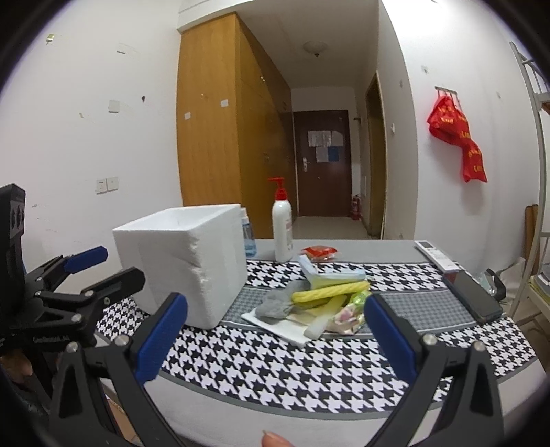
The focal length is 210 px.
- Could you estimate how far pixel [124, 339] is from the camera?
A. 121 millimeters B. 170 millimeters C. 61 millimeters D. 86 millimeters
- C. 61 millimeters
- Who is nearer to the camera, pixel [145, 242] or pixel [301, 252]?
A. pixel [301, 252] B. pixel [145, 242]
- B. pixel [145, 242]
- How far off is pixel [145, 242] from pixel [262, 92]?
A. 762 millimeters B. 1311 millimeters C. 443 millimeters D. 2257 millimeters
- D. 2257 millimeters
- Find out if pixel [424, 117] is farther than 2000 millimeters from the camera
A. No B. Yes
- A. No
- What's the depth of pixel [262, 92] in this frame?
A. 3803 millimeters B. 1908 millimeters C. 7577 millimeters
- B. 1908 millimeters
